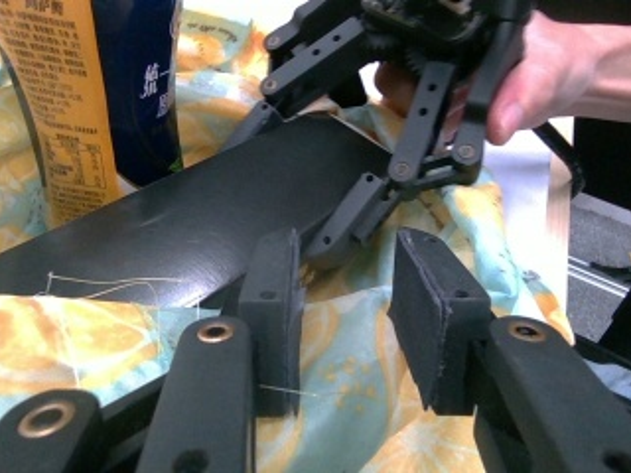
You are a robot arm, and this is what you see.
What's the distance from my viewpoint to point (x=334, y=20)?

0.190 m from the camera.

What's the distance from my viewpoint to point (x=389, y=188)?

0.161 m from the camera.

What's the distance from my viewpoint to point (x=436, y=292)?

0.077 m from the camera.

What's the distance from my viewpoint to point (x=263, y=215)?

0.150 m from the camera.

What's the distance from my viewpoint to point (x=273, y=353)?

0.074 m from the camera.

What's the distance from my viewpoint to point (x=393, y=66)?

0.188 m from the camera.

